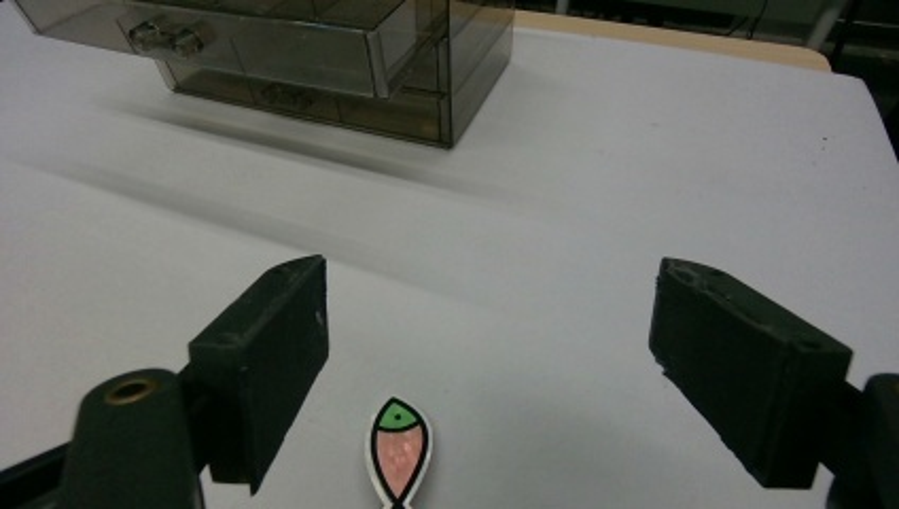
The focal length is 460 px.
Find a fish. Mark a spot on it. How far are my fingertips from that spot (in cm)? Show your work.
Where the fingertips would meet: pixel (485, 281), depth ≈ 11.2 cm
Fish: pixel (397, 450), depth ≈ 16.3 cm
Forward = object depth - fingertip depth = 16.3 - 11.2 = 5.1 cm
Right of the fingertips ≈ -2.7 cm
Down from the fingertips ≈ 6.3 cm
Total distance = sqrt(forward^2 + right^2 + down^2) = sqrt(5.1^2 + (-2.7)^2 + 6.3^2) = 8.5 cm
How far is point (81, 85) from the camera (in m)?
0.366
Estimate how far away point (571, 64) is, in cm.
36.5
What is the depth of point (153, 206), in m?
0.265
